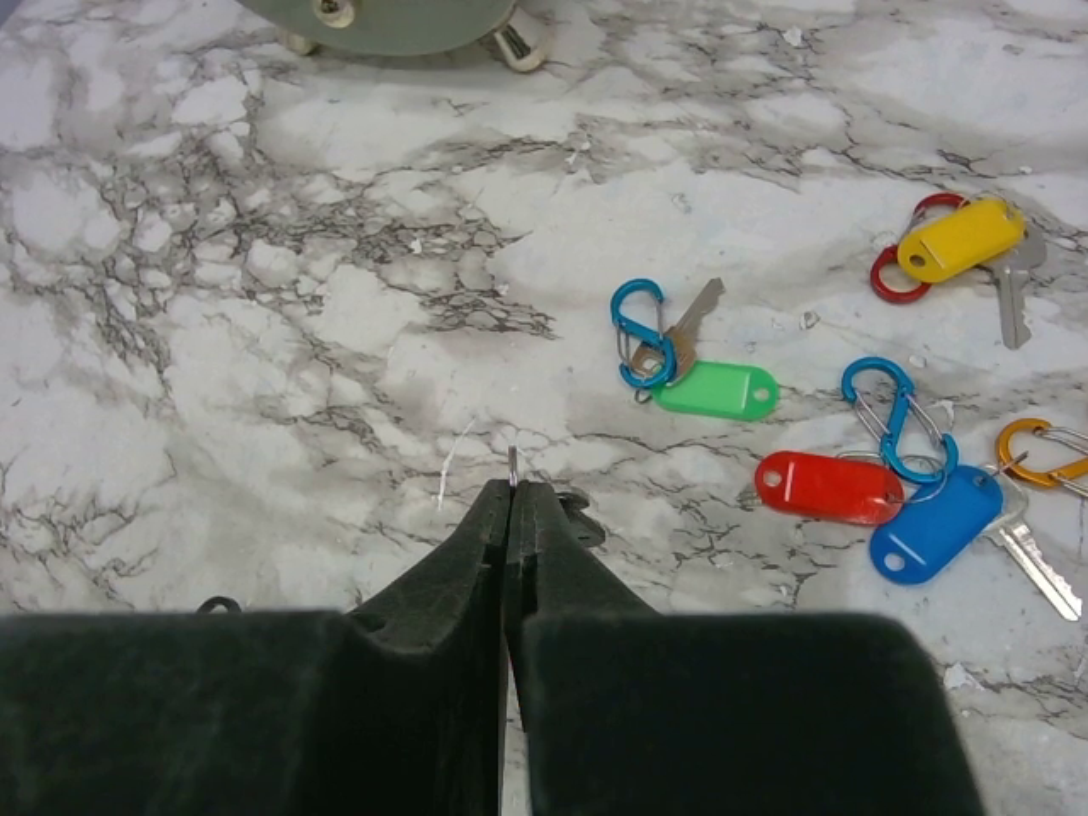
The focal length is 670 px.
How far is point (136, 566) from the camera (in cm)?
30.3
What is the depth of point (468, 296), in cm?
30.8
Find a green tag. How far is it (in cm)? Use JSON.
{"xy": [716, 390], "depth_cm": 25.8}
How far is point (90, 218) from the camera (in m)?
0.403
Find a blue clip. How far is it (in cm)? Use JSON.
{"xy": [905, 407], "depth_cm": 23.5}
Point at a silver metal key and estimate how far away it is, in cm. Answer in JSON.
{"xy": [1010, 267], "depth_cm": 24.7}
